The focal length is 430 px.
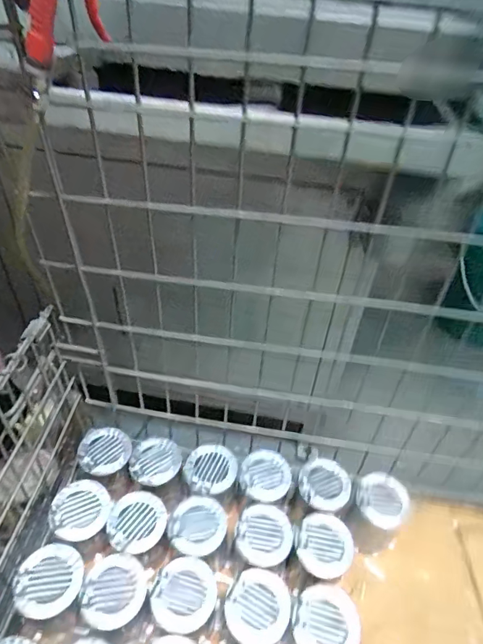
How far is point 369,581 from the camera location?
0.698 meters

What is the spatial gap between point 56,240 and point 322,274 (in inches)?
15.75

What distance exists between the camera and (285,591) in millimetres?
596

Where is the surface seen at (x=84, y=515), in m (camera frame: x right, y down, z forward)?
(-0.237, 0.293, 0.643)

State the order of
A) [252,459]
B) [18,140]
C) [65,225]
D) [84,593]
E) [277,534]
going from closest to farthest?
[18,140]
[65,225]
[84,593]
[277,534]
[252,459]

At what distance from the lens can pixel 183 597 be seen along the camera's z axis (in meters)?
0.576

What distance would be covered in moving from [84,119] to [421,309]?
0.448 m

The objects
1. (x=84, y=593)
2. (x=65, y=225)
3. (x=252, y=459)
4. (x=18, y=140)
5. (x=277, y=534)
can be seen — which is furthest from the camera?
(x=252, y=459)

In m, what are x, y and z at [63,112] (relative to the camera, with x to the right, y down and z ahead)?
(-0.191, -0.226, 0.458)

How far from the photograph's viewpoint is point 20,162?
44.5 centimetres

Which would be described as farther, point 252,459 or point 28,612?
point 252,459

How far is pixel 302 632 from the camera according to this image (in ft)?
1.809

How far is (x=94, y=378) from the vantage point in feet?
3.187

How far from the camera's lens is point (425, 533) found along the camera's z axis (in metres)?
0.746

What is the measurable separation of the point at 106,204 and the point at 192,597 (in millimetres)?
523

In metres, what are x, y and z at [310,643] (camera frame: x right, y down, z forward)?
(0.088, 0.411, 0.545)

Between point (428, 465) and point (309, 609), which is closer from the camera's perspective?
point (309, 609)

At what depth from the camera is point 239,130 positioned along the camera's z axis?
42.2cm

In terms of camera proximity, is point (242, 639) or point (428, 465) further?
point (428, 465)

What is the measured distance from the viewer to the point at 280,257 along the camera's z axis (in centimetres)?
69.8

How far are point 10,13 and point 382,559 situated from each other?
867 millimetres

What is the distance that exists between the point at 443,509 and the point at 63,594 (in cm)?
63.8

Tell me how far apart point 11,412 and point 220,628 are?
0.445 m
